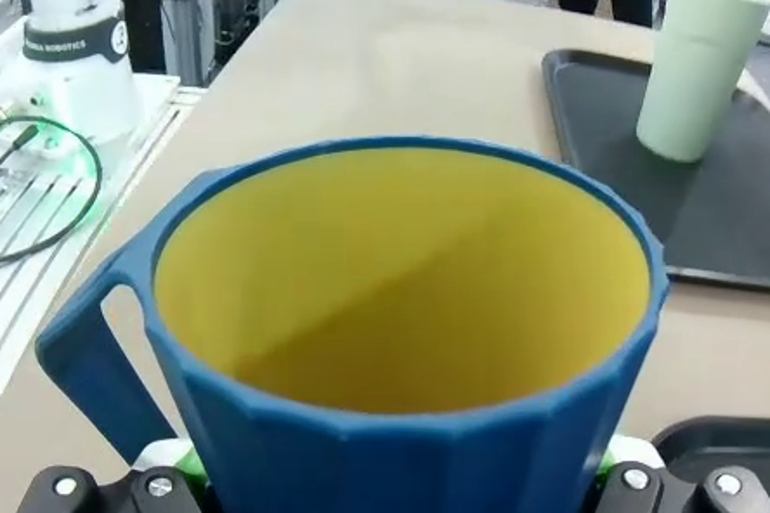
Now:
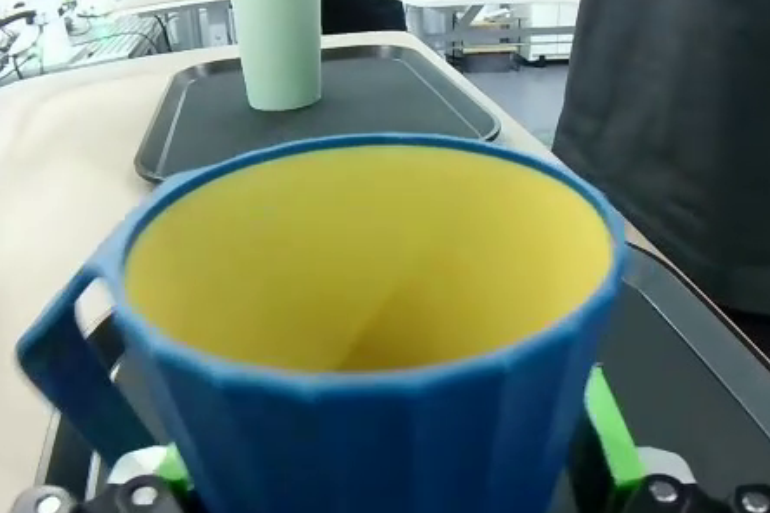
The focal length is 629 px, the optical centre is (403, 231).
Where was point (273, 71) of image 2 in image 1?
[680, 122]
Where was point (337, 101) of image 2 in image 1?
[720, 165]
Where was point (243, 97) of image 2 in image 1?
[623, 118]
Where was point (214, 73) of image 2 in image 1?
[573, 62]
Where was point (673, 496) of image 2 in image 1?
on the gripper
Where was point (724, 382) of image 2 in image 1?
out of view
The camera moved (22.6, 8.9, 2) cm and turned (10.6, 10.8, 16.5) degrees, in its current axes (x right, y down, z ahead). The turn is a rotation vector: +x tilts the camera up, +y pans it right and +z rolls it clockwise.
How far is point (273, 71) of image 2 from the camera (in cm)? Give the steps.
Match in image 1: (680, 122)
Lens distortion: too large to triangulate
Depth by eye ≈ 51.4 cm
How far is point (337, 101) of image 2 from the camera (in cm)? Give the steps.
Match in image 1: (720, 165)
Lens distortion: too large to triangulate
Depth by eye ≈ 54.5 cm
